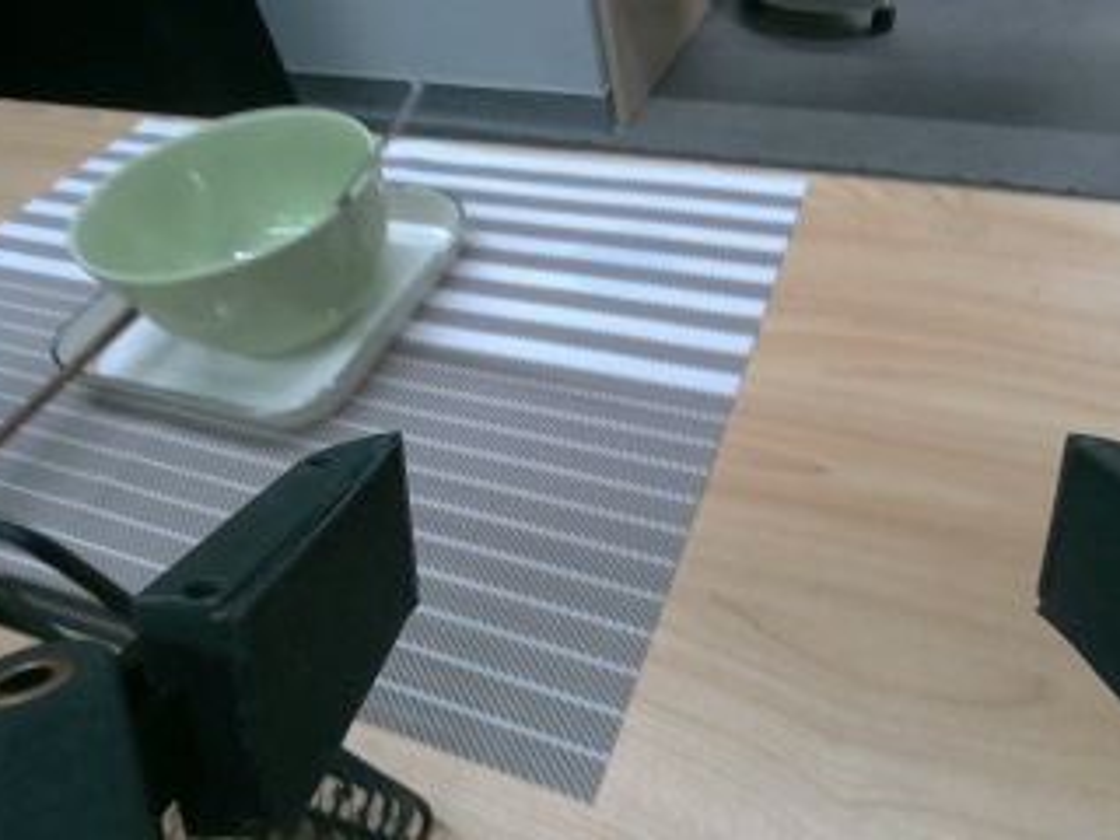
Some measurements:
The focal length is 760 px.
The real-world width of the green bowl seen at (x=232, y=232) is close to 0.11m.
